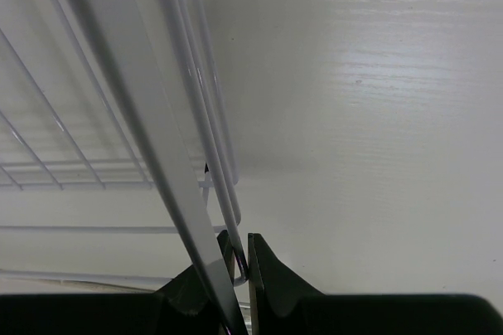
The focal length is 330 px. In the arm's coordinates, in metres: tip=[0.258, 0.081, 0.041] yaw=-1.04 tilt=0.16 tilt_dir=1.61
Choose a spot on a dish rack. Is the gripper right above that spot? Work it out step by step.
Dish rack: at (102, 23)
Spot straight below the gripper: (252, 157)
Gap right in the image ≈ -0.010 m
Gap up in the image ≈ 0.106 m
Image right, in the arm's axes = (cos(yaw), sin(yaw)) = (cos(-1.04), sin(-1.04)) = (0.506, -0.862)
Image up, in the arm's axes = (-sin(yaw), cos(yaw)) = (0.862, 0.506)
Move = gap right * image right + gap up * image up = -0.010 * (0.506, -0.862) + 0.106 * (0.862, 0.506) = (0.086, 0.062) m
New position = tip + move = (0.258, 0.081) + (0.086, 0.062) = (0.344, 0.143) m
Distance to move = sqrt(0.086^2 + 0.062^2) = 0.106 m
Lined up (within 0.02 m)? 0.106 >= 0.02, so no
